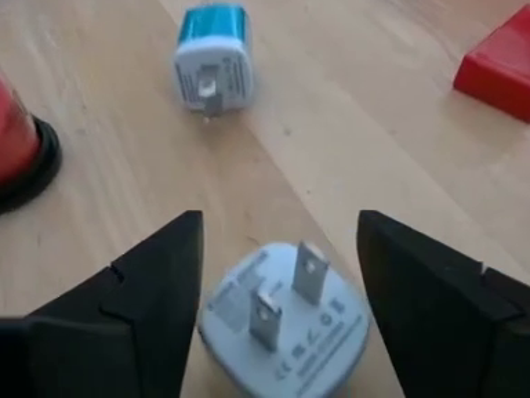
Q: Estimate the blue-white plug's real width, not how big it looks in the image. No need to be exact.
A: Approximately 3 centimeters
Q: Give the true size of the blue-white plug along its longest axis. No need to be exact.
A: Approximately 5 centimeters
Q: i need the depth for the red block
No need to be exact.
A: Approximately 18 centimeters
